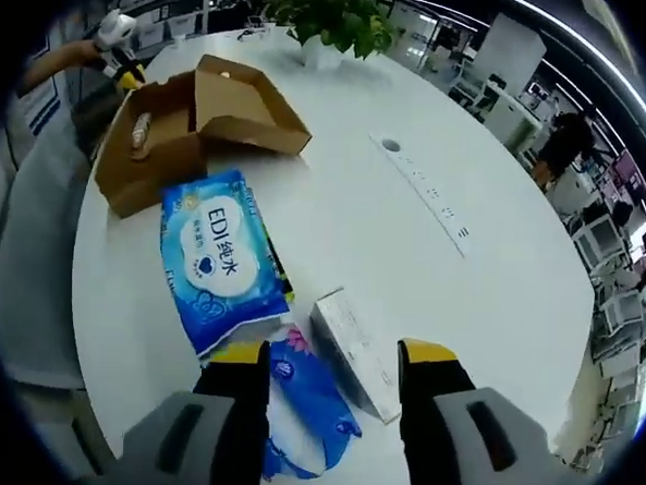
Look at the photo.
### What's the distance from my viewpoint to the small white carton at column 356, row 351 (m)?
0.158

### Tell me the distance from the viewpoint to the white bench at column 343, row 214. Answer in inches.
11.8

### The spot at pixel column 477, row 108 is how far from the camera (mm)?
2152

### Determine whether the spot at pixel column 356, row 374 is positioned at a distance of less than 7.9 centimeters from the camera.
No.

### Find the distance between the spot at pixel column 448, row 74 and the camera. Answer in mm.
2956

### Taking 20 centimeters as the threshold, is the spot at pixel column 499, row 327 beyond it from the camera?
Yes.

